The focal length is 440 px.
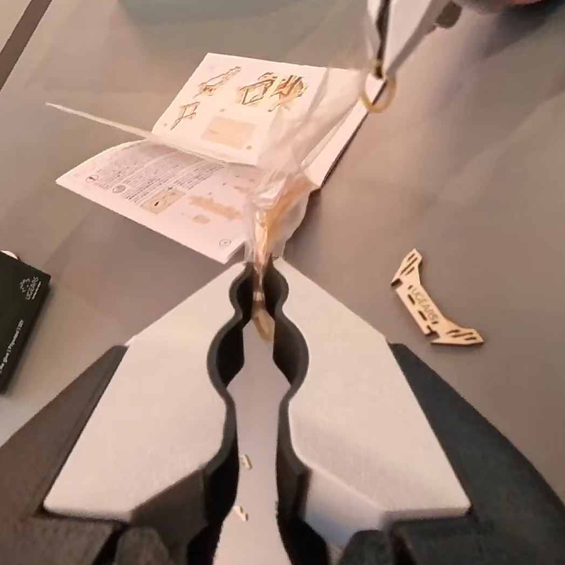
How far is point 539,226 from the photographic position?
0.22 m

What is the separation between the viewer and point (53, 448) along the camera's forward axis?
6.9 cm

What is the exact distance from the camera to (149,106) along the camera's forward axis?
374mm

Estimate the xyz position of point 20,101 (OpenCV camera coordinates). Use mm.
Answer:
(-281, -190, 458)

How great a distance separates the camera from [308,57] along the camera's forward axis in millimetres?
330

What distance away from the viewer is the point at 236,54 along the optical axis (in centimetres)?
36.2

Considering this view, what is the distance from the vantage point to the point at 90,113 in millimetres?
401

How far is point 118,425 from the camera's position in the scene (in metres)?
0.07

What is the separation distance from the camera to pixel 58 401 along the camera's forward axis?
0.08 metres

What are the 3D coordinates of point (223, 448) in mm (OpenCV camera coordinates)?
(-10, 28, 70)

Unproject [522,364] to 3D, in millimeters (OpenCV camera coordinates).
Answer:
(103, 37, 196)

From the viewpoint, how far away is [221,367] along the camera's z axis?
0.319 feet
